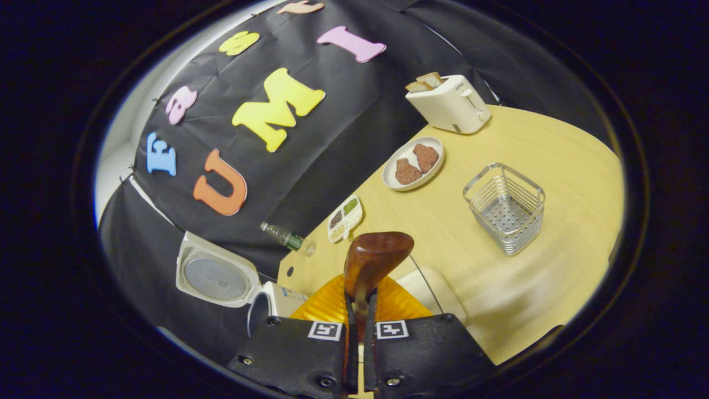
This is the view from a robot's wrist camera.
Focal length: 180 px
Q1. Which object lies further away from the lens, the surface at 443,119 or the surface at 313,232?
A1. The surface at 313,232.

Q2. What's the difference between how far the surface at 298,281 is and how far the surface at 494,246 is from the camera?
A2. 14.7 inches.

Q3. Does the surface at 265,96 fall at a range of less than 12 inches from the camera?
A3. No.

Q4. Tell me the distance from the camera to the surface at 293,320.
A4. 2.4 inches.

Q5. Please tell me the depth of the surface at 493,149 as seen from the camera.
A5. 11.1 inches.

